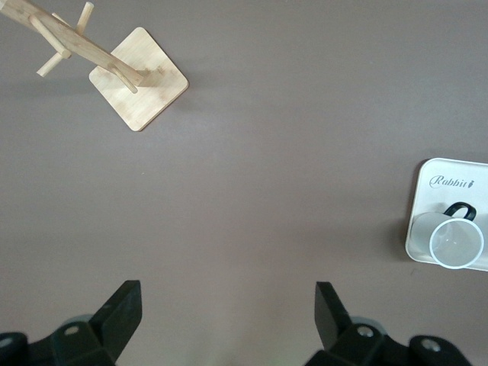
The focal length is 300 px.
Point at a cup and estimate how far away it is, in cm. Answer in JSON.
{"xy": [447, 239], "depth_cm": 62.2}
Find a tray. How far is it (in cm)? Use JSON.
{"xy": [447, 181], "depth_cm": 61.0}
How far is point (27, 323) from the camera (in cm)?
71.3
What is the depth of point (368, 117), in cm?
61.1
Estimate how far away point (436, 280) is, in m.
0.636
